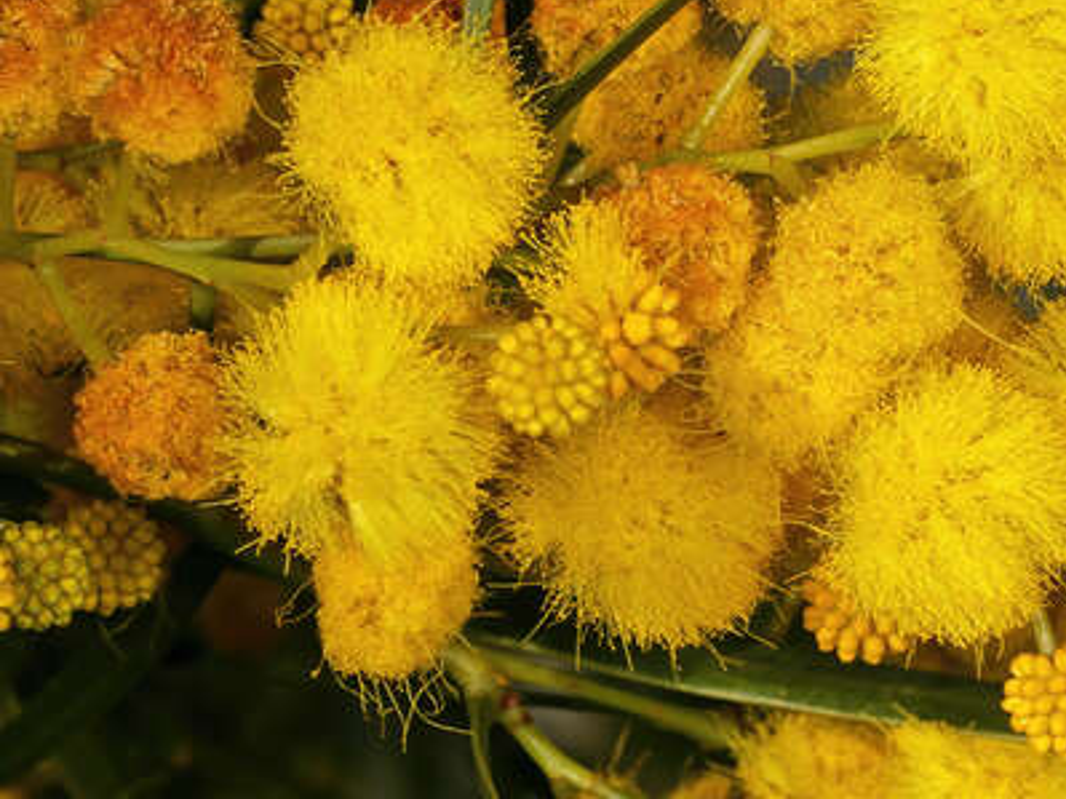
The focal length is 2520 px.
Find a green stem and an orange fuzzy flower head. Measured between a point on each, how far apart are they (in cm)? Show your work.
Green stem: pixel (615, 698), depth ≈ 9.9 cm
Orange fuzzy flower head: pixel (166, 73), depth ≈ 8.6 cm
Gap across the image ≈ 2.8 cm
Depth gap = 9.9 - 8.6 = 1.3 cm
Total distance = √(gap across the image² + depth gap²) = √(2.8² + 1.3²) = 3.1 cm
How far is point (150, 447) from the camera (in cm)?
8.6
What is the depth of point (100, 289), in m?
0.093
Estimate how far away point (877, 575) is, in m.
0.091
